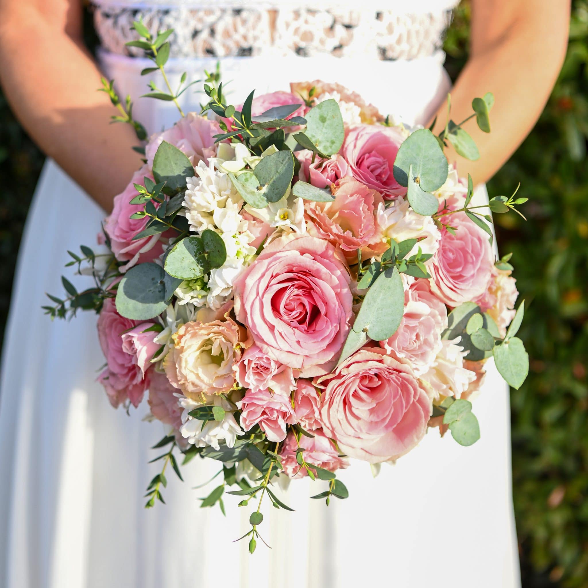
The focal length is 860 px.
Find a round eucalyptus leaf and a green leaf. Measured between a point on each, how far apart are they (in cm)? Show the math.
Round eucalyptus leaf: pixel (421, 161), depth ≈ 52.7 cm
Green leaf: pixel (382, 306), depth ≈ 49.8 cm
Offset across the image ≈ 9.2 cm
Depth offset = 52.7 - 49.8 = 2.9 cm
Straight-line distance = sqrt(offset across the image^2 + depth offset^2) = sqrt(9.2^2 + 2.9^2) = 9.6 cm
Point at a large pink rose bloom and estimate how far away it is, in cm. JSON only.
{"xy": [296, 303], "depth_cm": 50.6}
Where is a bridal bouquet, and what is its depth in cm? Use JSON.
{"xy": [296, 286], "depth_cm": 50.5}
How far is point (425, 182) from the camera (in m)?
0.524
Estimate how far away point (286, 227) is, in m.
0.515
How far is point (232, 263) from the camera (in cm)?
51.1
